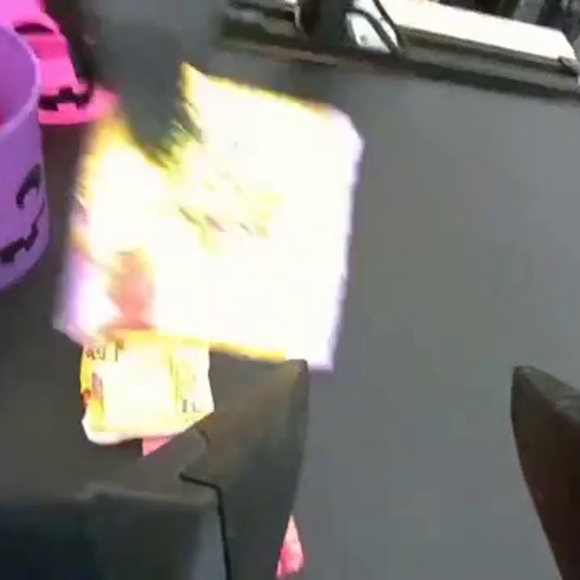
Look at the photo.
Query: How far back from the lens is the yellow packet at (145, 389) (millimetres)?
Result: Approximately 297 millimetres.
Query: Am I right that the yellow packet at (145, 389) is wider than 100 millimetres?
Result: no
